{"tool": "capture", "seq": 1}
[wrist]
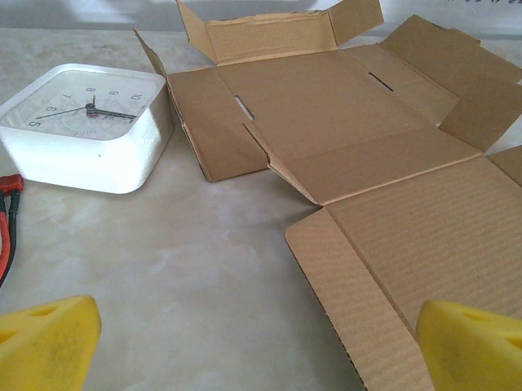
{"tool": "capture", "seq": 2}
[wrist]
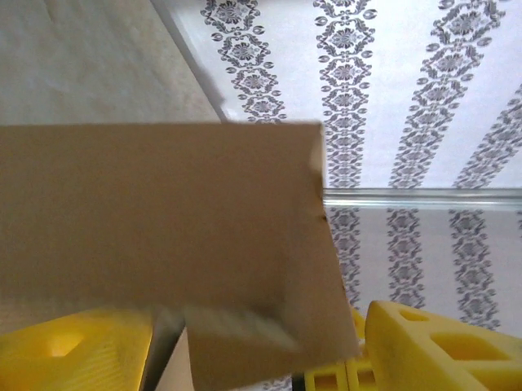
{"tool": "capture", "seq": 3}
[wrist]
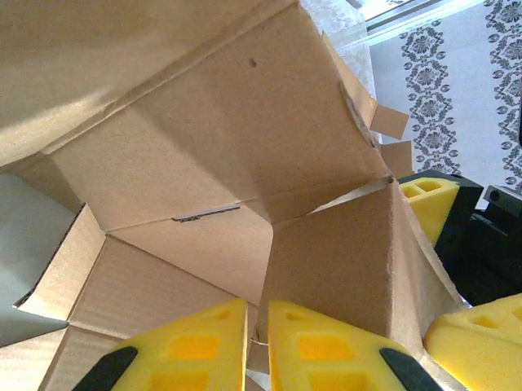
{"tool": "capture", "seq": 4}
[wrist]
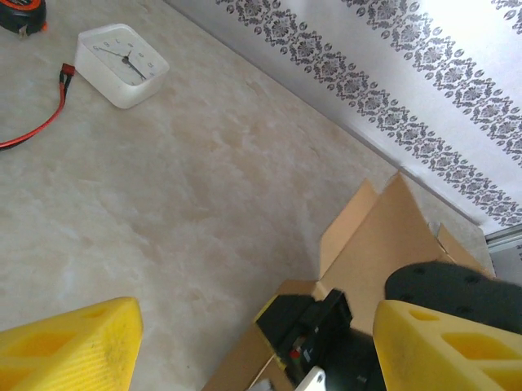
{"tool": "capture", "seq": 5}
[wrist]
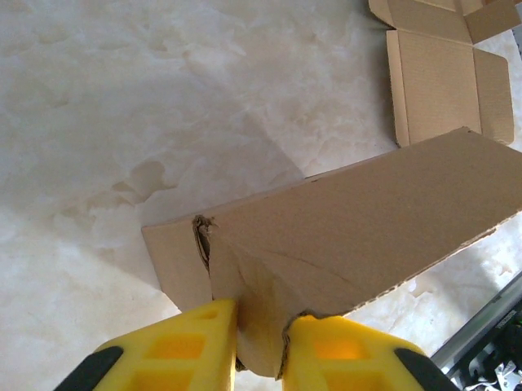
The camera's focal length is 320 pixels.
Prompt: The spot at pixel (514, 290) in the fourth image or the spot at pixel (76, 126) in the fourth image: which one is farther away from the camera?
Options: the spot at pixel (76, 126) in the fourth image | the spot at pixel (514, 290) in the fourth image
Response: the spot at pixel (76, 126) in the fourth image

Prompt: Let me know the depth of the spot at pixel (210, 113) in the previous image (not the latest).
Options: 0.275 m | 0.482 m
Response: 0.482 m

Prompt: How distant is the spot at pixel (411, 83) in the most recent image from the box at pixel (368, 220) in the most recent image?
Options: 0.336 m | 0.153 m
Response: 0.336 m

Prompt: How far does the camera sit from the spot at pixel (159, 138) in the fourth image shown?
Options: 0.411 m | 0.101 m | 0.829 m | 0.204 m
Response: 0.411 m

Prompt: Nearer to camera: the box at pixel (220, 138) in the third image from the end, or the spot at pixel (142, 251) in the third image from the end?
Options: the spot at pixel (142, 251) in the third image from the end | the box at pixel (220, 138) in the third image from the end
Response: the box at pixel (220, 138) in the third image from the end

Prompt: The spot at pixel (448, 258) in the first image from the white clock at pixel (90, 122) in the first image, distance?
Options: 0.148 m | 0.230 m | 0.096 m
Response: 0.230 m

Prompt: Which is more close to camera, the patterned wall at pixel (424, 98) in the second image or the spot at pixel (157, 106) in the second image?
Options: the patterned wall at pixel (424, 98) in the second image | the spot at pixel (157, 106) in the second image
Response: the spot at pixel (157, 106) in the second image

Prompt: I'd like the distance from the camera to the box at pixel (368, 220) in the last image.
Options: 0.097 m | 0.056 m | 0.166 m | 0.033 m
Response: 0.097 m

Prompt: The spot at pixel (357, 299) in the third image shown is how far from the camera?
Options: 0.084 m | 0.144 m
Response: 0.084 m

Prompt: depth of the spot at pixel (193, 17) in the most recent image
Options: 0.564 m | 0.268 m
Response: 0.268 m

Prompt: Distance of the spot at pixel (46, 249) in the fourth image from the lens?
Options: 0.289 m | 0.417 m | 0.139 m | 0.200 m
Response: 0.289 m

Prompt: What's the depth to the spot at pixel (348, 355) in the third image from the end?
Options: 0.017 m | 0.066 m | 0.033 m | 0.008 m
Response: 0.066 m

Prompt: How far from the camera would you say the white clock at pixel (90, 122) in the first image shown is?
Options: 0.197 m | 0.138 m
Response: 0.197 m

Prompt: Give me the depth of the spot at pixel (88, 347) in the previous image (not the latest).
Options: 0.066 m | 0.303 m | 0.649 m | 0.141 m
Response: 0.066 m

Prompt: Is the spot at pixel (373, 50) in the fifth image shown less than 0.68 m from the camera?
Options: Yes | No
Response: Yes

